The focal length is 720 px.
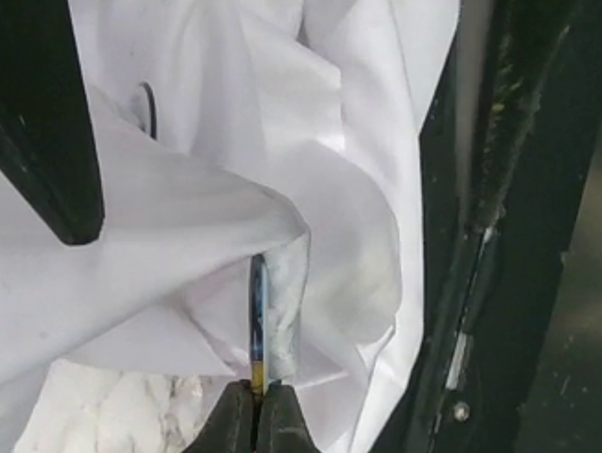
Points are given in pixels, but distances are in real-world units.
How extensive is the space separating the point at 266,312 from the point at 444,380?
1.085 ft

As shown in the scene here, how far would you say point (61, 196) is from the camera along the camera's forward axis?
122 millimetres

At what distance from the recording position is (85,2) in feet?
1.107

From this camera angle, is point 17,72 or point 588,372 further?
point 588,372

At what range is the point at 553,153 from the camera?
1.486ft

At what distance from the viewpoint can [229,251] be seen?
0.144 meters

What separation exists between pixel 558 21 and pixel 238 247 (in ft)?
0.241

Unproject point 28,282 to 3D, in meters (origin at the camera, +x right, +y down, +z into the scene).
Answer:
(-0.060, 0.013, 0.158)

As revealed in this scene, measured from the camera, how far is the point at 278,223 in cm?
14.5

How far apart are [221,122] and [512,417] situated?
0.275 m

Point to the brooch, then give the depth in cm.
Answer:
(258, 312), 13.4 cm

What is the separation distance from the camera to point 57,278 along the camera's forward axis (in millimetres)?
155

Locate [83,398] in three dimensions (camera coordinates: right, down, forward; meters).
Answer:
(-0.116, 0.092, 0.375)

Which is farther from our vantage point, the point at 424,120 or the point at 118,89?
the point at 424,120

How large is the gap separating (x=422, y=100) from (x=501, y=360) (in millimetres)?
169

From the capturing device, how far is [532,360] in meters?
0.461

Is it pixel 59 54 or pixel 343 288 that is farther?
pixel 343 288

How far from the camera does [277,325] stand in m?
0.138
